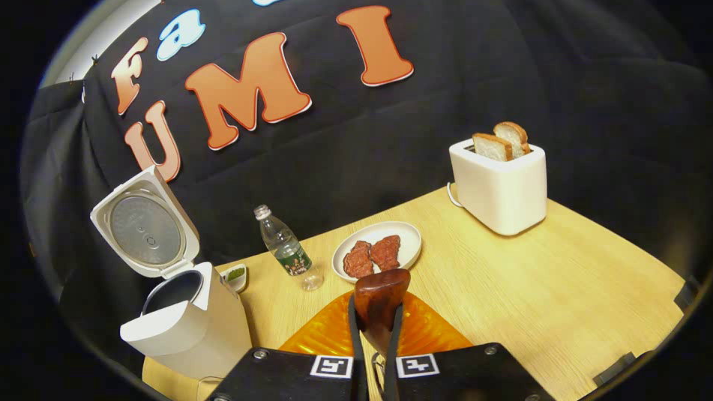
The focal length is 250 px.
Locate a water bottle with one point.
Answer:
(288, 251)

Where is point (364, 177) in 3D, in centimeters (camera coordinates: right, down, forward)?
(2.5, -8.0, 73.6)

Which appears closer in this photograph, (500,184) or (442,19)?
(500,184)

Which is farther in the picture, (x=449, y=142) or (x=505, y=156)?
(x=449, y=142)

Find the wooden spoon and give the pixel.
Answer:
(381, 297)

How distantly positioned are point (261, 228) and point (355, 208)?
0.39m

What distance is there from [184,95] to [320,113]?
488 millimetres

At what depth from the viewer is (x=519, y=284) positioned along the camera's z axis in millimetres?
277

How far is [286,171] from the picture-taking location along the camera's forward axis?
0.71m

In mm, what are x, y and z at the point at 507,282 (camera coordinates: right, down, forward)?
(225, 147, 294)

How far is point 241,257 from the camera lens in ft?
2.75

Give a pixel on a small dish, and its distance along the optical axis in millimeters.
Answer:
(235, 275), 643 millimeters

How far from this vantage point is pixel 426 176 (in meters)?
0.75

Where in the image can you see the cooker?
(190, 321)

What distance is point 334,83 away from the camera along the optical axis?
610 millimetres

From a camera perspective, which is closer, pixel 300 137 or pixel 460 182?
pixel 460 182

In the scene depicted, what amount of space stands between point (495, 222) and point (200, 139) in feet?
2.77

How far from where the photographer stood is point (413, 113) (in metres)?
0.66

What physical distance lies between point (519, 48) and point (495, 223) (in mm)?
758

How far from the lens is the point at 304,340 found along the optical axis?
8.0 centimetres

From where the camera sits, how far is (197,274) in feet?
1.28
